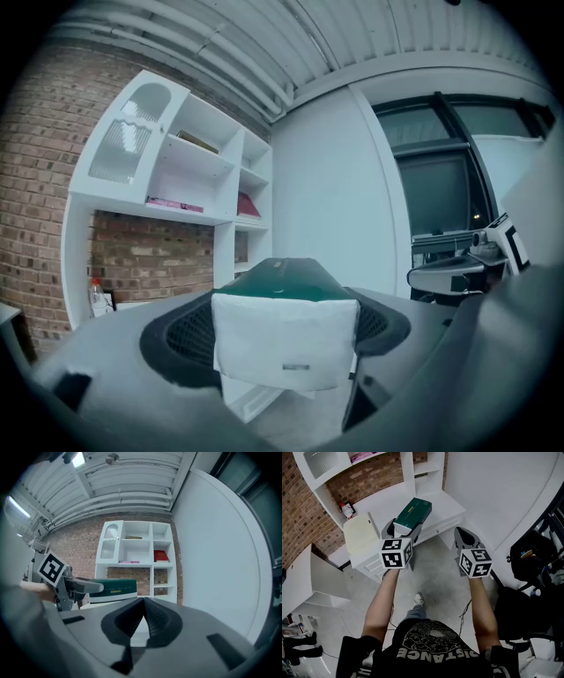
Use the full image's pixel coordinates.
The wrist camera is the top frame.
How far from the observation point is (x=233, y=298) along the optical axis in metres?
0.065

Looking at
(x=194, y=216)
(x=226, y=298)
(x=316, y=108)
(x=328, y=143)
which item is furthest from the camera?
(x=316, y=108)

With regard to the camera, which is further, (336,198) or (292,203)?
(292,203)

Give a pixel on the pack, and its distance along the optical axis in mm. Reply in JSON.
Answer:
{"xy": [284, 331], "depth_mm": 60}

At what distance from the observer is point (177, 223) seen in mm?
676

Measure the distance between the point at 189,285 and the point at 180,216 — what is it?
0.452 m

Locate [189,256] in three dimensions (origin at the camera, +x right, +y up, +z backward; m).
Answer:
(-0.575, -0.192, -0.719)

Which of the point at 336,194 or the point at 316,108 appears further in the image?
the point at 316,108

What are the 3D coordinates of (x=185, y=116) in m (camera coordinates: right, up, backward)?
(-0.594, 0.667, -0.568)

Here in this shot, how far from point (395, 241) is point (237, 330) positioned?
0.989m

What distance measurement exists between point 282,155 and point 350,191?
846 mm

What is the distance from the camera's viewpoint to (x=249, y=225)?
0.752 meters

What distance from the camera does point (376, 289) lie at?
733 mm

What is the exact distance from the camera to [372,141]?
82.0 centimetres

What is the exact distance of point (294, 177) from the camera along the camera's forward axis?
4.012 ft

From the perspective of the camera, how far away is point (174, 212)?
464 millimetres

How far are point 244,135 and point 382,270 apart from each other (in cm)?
125.9

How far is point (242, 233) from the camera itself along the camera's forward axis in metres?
1.072
